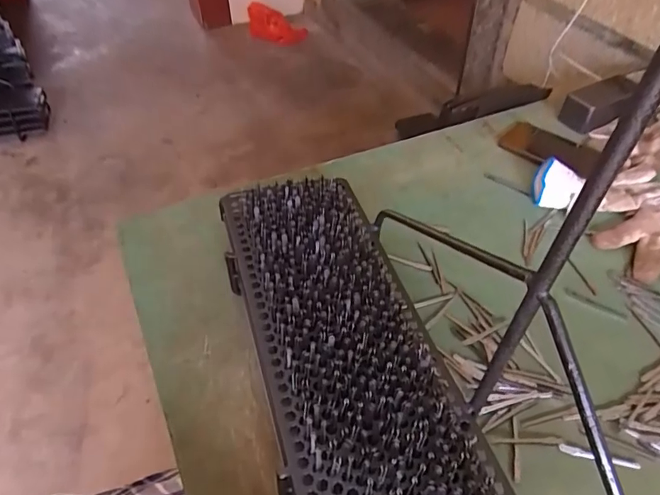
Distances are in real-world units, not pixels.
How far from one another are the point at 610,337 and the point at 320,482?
34.3 cm

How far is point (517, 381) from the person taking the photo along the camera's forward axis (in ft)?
1.460

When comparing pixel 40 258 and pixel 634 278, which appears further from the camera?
pixel 40 258

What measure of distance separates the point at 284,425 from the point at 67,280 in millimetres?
1154

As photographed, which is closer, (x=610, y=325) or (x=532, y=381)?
(x=532, y=381)

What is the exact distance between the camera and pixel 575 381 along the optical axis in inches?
9.53

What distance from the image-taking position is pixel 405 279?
0.546 m

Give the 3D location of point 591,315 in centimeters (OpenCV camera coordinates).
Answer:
(28.4, 7.3, 50.5)

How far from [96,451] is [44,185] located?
102.3cm

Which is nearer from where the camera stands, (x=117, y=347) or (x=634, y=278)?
(x=634, y=278)

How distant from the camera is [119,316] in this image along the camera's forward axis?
3.946 ft

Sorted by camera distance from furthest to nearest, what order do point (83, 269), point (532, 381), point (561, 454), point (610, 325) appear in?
point (83, 269)
point (610, 325)
point (532, 381)
point (561, 454)

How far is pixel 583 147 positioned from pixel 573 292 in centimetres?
32.3

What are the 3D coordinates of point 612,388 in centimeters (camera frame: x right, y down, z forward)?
(27.0, 13.4, 44.3)

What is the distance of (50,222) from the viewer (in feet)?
4.900

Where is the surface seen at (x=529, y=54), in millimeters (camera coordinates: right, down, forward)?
(573, -553, 1336)

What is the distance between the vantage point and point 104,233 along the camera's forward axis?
1.410 metres

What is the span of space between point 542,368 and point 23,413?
3.680 ft

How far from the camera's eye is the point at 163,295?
53.1 centimetres

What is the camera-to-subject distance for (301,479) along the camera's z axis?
1.071 feet

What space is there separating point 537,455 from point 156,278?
1.409ft

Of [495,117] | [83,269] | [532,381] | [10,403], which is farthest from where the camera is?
[83,269]

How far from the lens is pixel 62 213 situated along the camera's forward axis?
1541 millimetres
